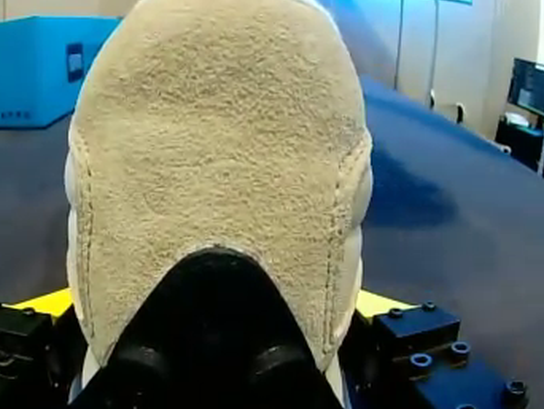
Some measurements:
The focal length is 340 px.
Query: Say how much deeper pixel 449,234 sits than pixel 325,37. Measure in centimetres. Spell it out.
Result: Fifteen centimetres
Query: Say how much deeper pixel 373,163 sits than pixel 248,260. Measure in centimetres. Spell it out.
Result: Twenty-six centimetres
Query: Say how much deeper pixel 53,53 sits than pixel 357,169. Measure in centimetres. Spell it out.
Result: Twenty-five centimetres
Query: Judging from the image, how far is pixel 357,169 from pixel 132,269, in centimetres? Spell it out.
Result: Five centimetres
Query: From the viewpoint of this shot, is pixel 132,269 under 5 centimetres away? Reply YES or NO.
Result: NO
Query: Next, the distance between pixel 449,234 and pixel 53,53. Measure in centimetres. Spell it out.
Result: Forty-six centimetres
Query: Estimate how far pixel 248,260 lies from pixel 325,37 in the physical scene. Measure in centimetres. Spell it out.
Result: Five centimetres
